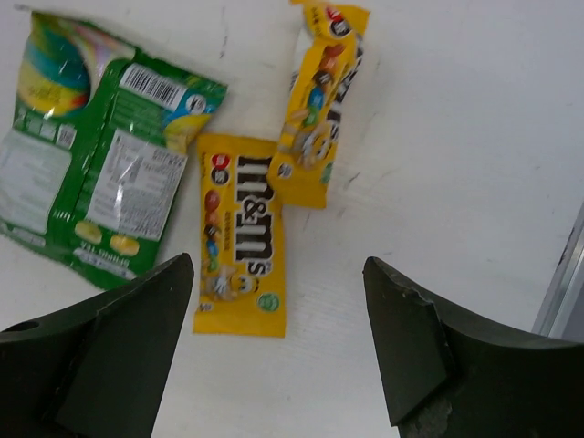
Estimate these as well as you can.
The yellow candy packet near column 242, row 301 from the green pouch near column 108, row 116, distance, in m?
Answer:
Somewhere around 0.149 m.
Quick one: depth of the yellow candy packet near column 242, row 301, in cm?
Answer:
I'd say 25.3 cm.
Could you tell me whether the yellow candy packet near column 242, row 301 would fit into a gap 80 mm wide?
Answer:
yes
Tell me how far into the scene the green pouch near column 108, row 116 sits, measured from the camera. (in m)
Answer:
0.221 m, roughly.
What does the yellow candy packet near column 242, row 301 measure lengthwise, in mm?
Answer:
close to 139 mm
